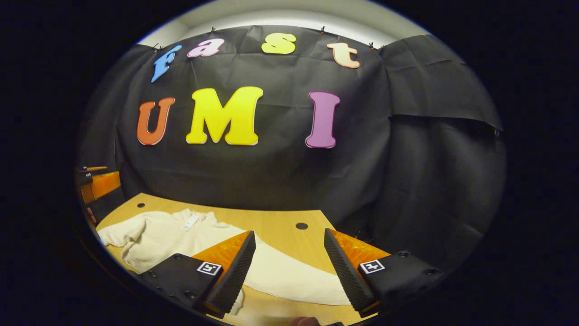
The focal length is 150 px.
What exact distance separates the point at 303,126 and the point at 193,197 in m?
0.691

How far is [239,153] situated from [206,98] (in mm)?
359

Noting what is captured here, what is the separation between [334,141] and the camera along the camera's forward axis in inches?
26.85

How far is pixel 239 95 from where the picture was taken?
1.891 ft

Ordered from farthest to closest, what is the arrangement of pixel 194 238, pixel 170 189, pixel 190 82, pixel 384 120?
pixel 384 120, pixel 170 189, pixel 190 82, pixel 194 238

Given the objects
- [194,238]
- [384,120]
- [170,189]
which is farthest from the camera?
[384,120]

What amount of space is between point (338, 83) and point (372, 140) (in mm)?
408

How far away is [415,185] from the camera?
1.606 ft

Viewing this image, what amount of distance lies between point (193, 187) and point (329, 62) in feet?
3.536

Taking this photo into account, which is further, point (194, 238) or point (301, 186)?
point (301, 186)

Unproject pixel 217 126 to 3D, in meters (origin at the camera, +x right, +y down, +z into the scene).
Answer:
(-0.332, -0.211, 0.588)

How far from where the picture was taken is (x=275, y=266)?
12.38 inches

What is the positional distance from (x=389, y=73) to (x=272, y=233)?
126.4 cm

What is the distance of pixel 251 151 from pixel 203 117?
12.17 inches

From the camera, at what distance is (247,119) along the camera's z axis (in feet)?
1.984

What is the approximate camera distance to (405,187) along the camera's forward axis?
55.3 centimetres

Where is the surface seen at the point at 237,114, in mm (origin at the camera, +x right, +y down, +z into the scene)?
(-237, -266, 593)

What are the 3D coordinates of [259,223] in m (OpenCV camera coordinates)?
(-0.125, 0.267, 0.553)

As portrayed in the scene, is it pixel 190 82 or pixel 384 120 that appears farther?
pixel 384 120

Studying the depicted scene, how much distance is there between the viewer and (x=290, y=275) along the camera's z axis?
0.285 metres

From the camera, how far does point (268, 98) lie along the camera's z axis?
603 millimetres

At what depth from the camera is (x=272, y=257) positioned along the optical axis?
13.90 inches

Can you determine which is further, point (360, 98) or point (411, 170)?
point (360, 98)
